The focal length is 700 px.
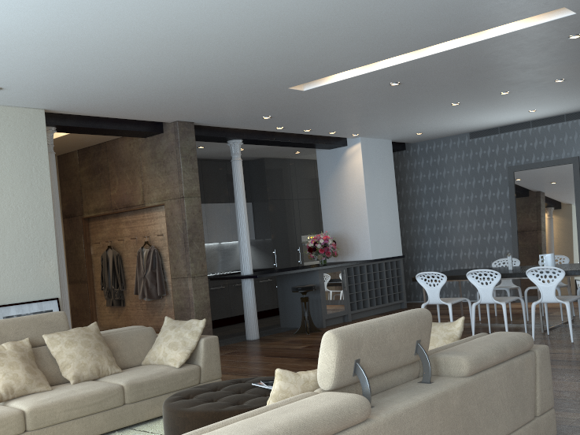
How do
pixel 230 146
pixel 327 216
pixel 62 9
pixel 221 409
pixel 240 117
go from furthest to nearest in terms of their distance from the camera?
pixel 327 216
pixel 230 146
pixel 240 117
pixel 62 9
pixel 221 409

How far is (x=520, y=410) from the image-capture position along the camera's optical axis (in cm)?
376

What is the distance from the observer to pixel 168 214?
29.6 ft

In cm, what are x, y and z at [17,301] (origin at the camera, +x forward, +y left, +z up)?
(709, 275, -85)

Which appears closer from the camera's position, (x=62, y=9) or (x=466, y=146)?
(x=62, y=9)

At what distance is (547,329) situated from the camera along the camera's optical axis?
26.3 ft

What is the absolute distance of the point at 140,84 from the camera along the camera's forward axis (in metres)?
6.83

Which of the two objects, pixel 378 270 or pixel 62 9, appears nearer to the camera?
pixel 62 9

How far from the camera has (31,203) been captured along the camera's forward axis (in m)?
7.30

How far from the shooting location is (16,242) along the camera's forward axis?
7.14 meters

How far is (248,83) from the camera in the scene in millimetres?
7159

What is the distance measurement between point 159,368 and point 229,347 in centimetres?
364

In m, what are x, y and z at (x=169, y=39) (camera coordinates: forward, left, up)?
(5.47, 0.93, 1.38)

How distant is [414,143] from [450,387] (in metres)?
10.2

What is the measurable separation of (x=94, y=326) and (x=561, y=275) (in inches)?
190

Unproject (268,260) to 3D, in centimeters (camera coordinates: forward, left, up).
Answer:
(1323, 40, -81)

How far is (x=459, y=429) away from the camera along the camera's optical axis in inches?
129

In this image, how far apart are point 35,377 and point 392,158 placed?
835 cm

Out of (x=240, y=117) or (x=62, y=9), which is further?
(x=240, y=117)

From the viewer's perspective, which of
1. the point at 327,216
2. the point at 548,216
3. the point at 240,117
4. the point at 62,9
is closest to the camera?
the point at 62,9

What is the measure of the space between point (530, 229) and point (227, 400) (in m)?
8.34

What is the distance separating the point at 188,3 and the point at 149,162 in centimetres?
471

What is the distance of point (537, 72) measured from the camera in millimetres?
7902
